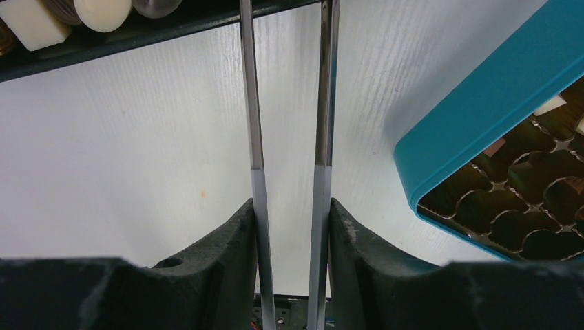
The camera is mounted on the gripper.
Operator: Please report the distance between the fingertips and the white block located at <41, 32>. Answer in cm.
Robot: 18.1cm in a straight line.
